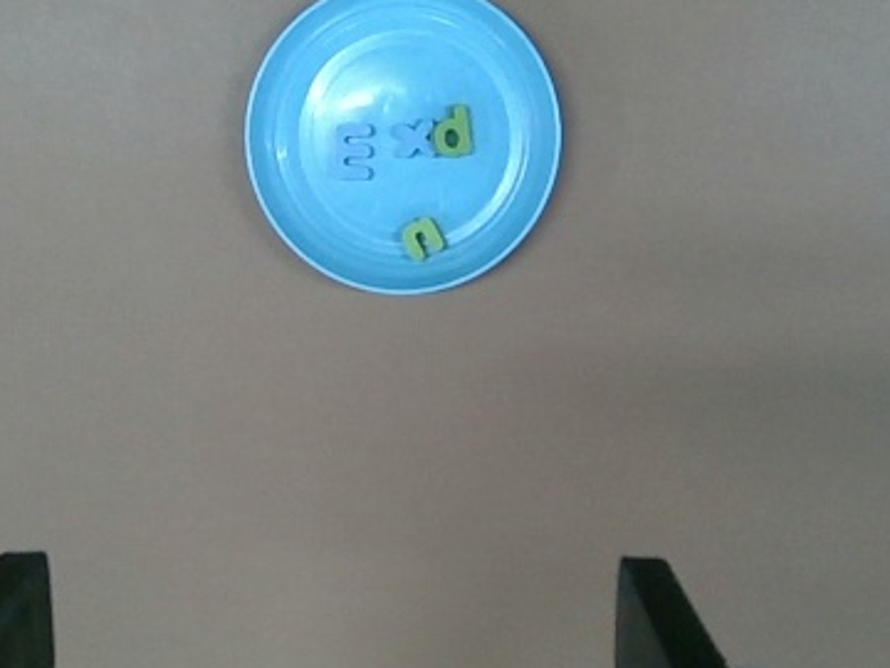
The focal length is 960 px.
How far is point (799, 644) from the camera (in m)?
0.661
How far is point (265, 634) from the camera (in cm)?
67.8
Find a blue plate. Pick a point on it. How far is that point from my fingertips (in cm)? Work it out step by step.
Where the fingertips would meet: at (333, 610), depth ≈ 16.4 cm
Blue plate: at (404, 115), depth ≈ 62.0 cm
Forward = object depth - fingertip depth = 62.0 - 16.4 = 45.6 cm
Right of the fingertips ≈ 1.7 cm
Down from the fingertips ≈ -14.8 cm
Distance = √(forward² + right² + down²) = √(45.6² + 1.7² + (-14.8)²) = 48.0 cm
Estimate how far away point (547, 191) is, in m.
0.609
